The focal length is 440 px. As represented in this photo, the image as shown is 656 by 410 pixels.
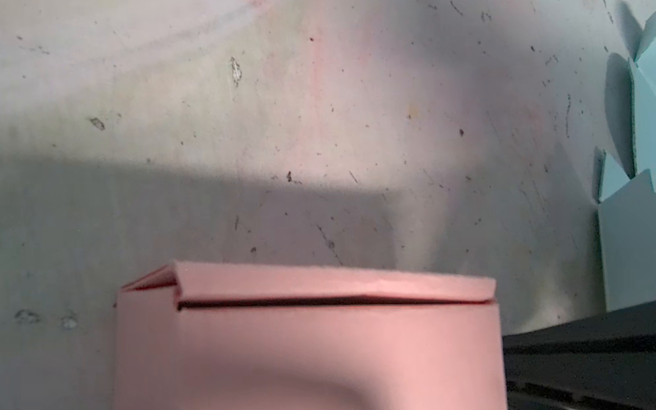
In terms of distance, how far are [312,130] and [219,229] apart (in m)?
0.051

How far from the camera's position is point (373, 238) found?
0.172 meters

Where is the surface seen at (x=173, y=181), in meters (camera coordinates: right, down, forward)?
(-0.046, -0.006, 0.125)

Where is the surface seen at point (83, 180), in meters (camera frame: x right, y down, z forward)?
(-0.064, -0.006, 0.109)

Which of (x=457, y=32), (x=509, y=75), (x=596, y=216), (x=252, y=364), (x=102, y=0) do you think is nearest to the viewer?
(x=252, y=364)

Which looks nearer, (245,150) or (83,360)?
(83,360)

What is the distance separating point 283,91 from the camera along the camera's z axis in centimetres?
15.5

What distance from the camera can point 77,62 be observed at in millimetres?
113

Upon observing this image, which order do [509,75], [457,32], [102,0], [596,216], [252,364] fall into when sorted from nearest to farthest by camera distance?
[252,364] → [102,0] → [457,32] → [509,75] → [596,216]

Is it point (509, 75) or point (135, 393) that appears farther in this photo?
point (509, 75)

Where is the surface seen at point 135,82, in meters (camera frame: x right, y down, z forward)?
(-0.056, -0.032, 0.122)

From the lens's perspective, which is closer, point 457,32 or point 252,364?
point 252,364

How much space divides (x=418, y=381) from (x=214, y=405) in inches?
2.08

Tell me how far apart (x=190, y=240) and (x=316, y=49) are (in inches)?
3.32

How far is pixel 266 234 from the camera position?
142mm

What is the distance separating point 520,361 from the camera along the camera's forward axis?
147 mm

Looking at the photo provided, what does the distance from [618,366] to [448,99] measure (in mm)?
124

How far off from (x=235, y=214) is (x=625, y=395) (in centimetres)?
11.6

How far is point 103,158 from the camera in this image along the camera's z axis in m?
0.113

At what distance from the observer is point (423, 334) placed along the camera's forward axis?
0.374 feet

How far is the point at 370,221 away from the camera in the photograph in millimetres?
172

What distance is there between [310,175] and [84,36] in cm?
8.0

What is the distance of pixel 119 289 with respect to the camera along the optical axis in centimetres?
11.0
